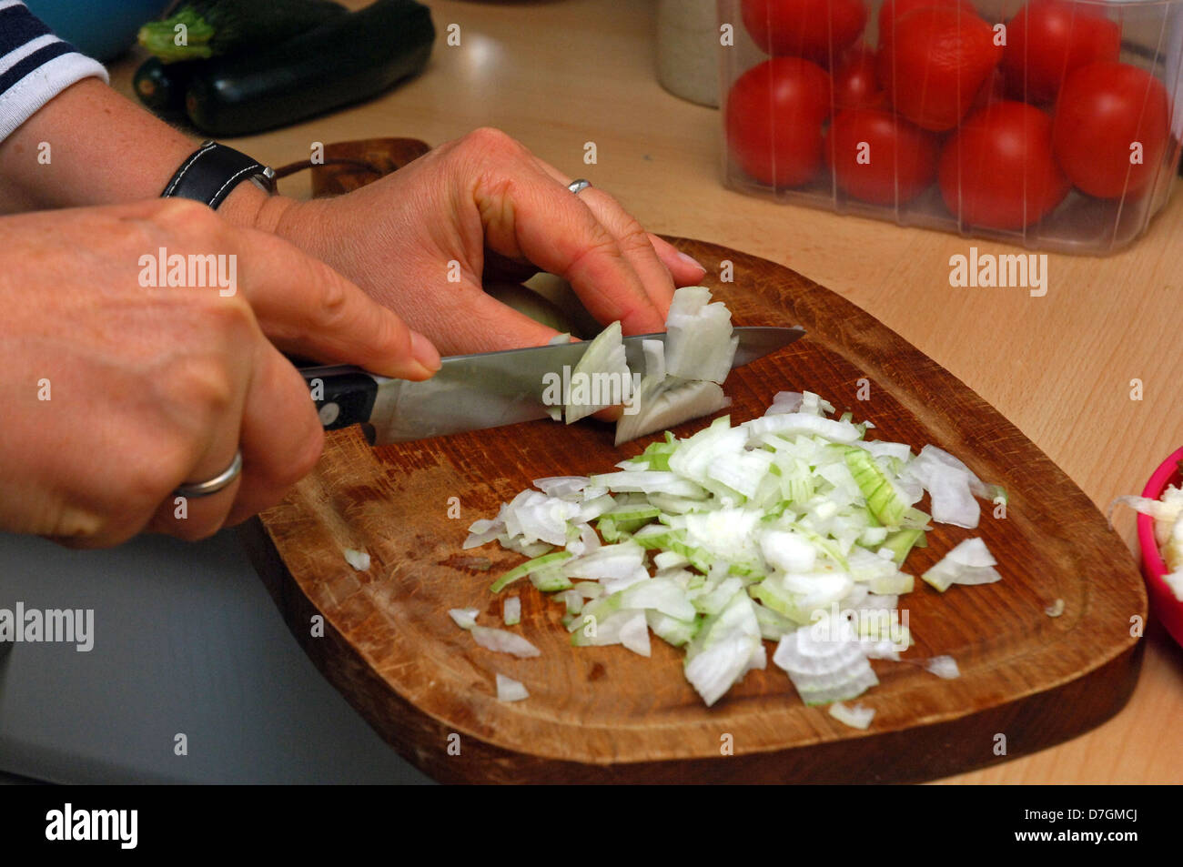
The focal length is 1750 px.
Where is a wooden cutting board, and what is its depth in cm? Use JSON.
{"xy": [651, 693], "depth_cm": 53.2}
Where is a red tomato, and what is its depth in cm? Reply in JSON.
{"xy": [1111, 128], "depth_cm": 70.0}
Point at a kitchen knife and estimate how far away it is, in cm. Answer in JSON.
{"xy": [478, 387], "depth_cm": 59.7}
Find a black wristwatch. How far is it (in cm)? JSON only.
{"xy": [217, 174], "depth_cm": 66.6}
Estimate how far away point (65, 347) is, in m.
0.470
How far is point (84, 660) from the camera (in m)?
0.670
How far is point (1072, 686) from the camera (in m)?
0.530
